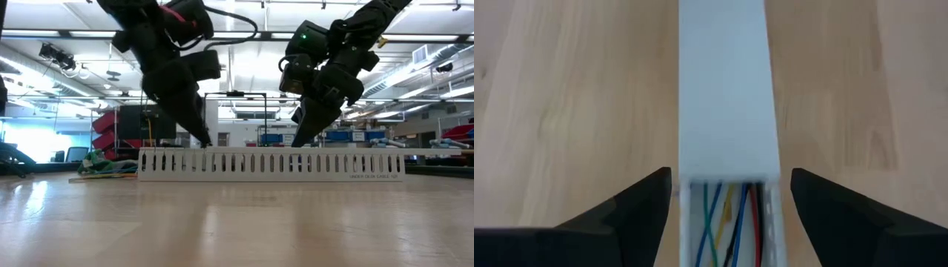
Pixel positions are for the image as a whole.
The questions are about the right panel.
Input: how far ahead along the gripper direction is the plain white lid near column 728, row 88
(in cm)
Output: Around 2.7 cm
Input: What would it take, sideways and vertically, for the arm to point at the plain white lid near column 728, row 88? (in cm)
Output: Left by 0.2 cm and up by 3.6 cm
